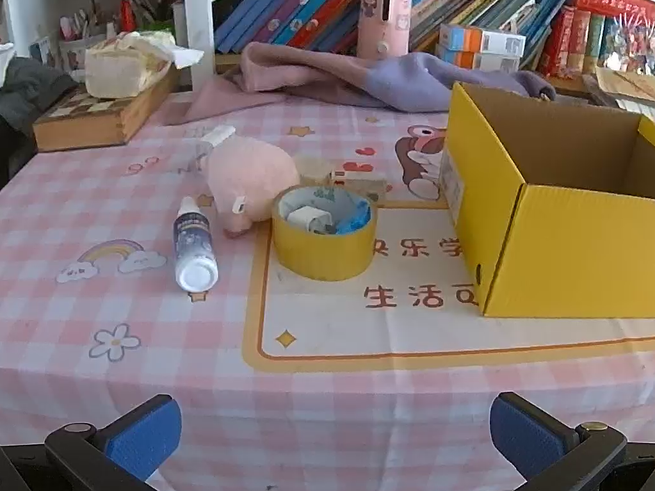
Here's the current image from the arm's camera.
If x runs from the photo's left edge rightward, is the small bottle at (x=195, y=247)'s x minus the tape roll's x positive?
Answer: No
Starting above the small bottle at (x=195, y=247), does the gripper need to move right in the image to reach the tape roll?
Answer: Yes
